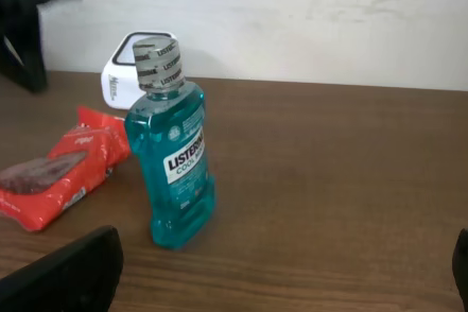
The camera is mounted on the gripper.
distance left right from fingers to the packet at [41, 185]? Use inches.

9.1 to the left

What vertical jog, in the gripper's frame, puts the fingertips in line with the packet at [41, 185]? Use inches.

4.7 down

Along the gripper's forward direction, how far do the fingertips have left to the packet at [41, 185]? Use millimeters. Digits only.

193

